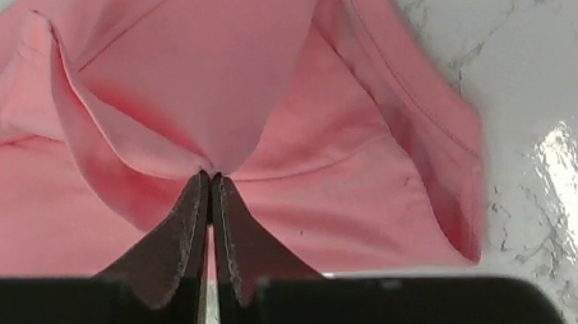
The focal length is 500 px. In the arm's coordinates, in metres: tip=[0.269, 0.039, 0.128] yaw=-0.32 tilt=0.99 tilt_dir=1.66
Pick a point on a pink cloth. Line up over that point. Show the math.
Pink cloth: pixel (229, 38)
Spot straight below the gripper: (323, 161)
Gap right in the picture ≈ -0.045 m
Gap up in the picture ≈ 0.061 m
Picture right, in the arm's axes = (cos(yaw), sin(yaw)) = (cos(-0.32), sin(-0.32)) = (0.949, -0.315)
Picture up, in the arm's axes = (-sin(yaw), cos(yaw)) = (0.315, 0.949)
Move = gap right · picture right + gap up · picture up = -0.045 · (0.949, -0.315) + 0.061 · (0.315, 0.949) = (-0.023, 0.072) m
Goal = tip + move = (0.269, 0.039) + (-0.023, 0.072) = (0.246, 0.111) m
Distance to move = √((-0.023)² + 0.072²) = 0.076 m
Lined up already (within 0.02 m)? 0.076 ≥ 0.02, so no
